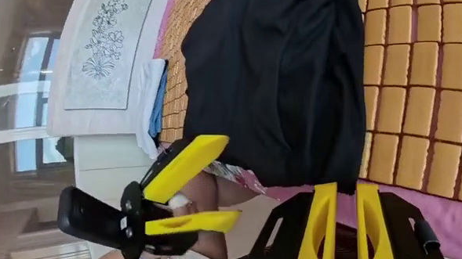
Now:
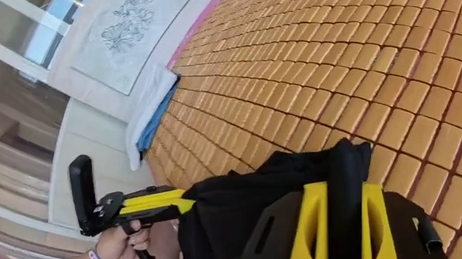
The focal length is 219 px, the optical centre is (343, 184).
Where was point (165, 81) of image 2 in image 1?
[156, 69]
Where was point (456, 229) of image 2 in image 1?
out of view
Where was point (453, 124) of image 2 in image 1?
out of view
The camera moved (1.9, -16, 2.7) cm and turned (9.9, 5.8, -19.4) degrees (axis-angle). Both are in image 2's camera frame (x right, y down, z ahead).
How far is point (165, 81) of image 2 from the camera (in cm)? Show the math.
In image 1: (156, 69)
Lens distortion: too large to triangulate
Depth by eye: about 44.8 cm
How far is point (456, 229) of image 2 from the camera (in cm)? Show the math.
In image 1: out of view, so can't triangulate
Depth by eye: about 14.2 cm
